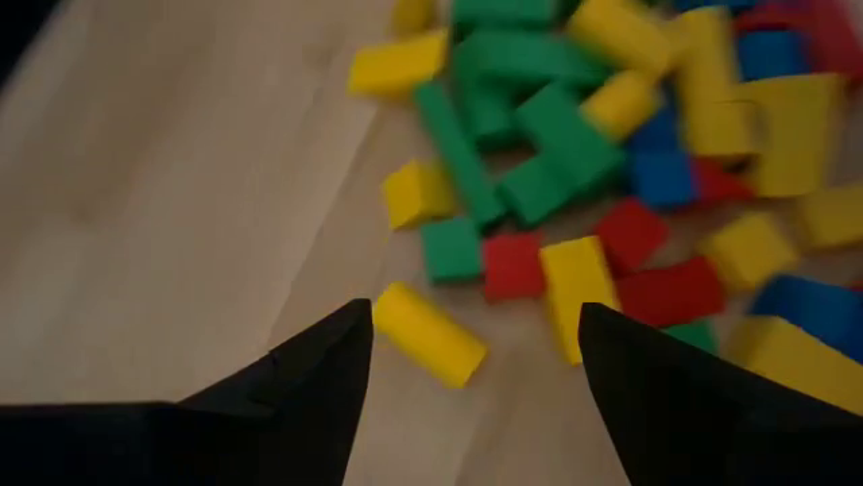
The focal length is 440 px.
Looking at a see-through print of this image from behind, is the small yellow block at 747,249 to the left or right of the green block at 451,236? left
When the wrist drifts left in the image from above the small yellow block at 747,249, is it going toward or away from the green block at 451,236? toward
